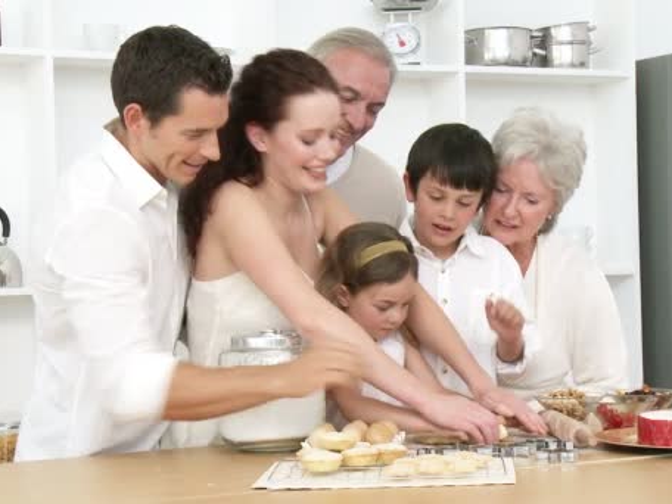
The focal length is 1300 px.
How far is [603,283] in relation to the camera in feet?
9.44

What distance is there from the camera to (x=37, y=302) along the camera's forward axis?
7.49ft

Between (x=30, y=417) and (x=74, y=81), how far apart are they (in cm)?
201

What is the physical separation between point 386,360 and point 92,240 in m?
0.51

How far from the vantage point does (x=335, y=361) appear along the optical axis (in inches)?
75.3

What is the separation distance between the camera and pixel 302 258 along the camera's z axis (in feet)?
7.86

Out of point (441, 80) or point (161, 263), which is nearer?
point (161, 263)

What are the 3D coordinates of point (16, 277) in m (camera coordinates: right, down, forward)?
(-0.93, 0.08, 3.82)

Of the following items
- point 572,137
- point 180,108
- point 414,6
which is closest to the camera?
point 180,108

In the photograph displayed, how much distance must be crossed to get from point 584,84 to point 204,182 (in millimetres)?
2866

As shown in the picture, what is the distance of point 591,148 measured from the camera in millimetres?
4854

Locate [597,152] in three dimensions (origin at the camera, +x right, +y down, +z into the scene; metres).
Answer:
(0.97, -0.37, 4.80)

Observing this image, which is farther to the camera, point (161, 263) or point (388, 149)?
point (388, 149)

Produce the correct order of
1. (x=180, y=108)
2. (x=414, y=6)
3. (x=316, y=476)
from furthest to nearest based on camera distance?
(x=414, y=6) → (x=180, y=108) → (x=316, y=476)

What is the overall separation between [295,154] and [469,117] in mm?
2554

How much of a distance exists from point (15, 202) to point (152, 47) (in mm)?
2053

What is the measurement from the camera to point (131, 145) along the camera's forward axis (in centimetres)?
219

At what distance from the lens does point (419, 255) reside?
8.72 ft

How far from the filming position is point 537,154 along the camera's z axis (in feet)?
8.93

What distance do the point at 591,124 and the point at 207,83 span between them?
296 cm

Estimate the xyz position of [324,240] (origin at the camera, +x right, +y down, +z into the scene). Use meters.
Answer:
(-0.02, -0.02, 2.50)

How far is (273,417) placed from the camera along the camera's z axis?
2.01 meters

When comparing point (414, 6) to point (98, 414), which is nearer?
point (98, 414)
